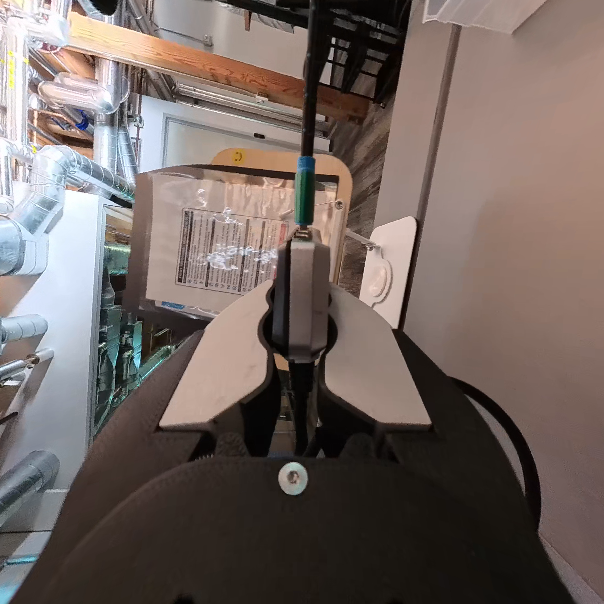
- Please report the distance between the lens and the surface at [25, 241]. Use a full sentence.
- Seen from the camera, the surface at [25, 241] lies at a depth of 204 cm.
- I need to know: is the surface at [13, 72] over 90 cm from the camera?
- Yes.
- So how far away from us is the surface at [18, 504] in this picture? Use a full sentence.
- In this image, the depth of the surface at [18, 504] is roughly 211 cm.
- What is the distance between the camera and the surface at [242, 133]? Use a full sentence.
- From the lens, the surface at [242, 133] is about 364 cm away.
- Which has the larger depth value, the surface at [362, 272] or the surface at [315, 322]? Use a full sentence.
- Of the two, the surface at [362, 272] and the surface at [315, 322], the farther is the surface at [362, 272].
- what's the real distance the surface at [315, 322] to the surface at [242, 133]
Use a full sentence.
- A straight line from the surface at [315, 322] to the surface at [242, 133] would be 439 cm long.
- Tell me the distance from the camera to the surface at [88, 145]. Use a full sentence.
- The distance between the lens and the surface at [88, 145] is 330 cm.
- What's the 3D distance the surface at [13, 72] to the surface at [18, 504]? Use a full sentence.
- The surface at [18, 504] lies at a distance from the surface at [13, 72] of about 341 cm.
